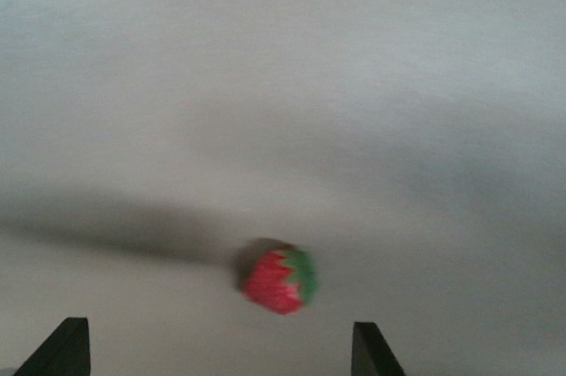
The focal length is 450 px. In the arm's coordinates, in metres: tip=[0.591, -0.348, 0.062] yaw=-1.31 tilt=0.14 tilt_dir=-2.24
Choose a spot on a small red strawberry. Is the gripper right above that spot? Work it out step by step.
Small red strawberry: pixel (281, 283)
Spot straight below the gripper: (218, 273)
Offset right in the image: about 0.029 m
Offset up in the image: about 0.001 m
Image right, in the arm's axes = (cos(yaw), sin(yaw)) = (cos(-1.31), sin(-1.31)) = (0.258, -0.966)
Image up, in the arm's axes = (-sin(yaw), cos(yaw)) = (0.966, 0.258)
Move = offset right * image right + offset up * image up = 0.029 * (0.258, -0.966) + 0.001 * (0.966, 0.258) = (0.008, -0.028) m
Target = tip + move = (0.591, -0.348) + (0.008, -0.028) = (0.599, -0.376) m
Length of the move = sqrt(0.008^2 + (-0.028)^2) = 0.029 m
Lined up (within 0.02 m)? 0.029 >= 0.02, so no
